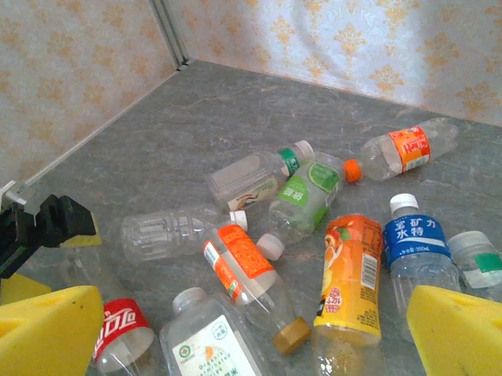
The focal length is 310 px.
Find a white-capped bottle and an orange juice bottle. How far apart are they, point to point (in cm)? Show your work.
White-capped bottle: at (252, 180), depth ≈ 42.6 cm
Orange juice bottle: at (346, 337), depth ≈ 27.5 cm
Gap in the image plane ≈ 16.8 cm
Depth gap = 42.6 - 27.5 = 15.1 cm
Distance = √(gap in the image plane² + depth gap²) = √(16.8² + 15.1²) = 22.6 cm
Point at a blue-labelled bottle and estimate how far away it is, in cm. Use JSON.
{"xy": [417, 252], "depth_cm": 30.5}
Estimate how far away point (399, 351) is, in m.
0.307
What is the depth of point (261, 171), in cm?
43.1
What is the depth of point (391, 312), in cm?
33.1
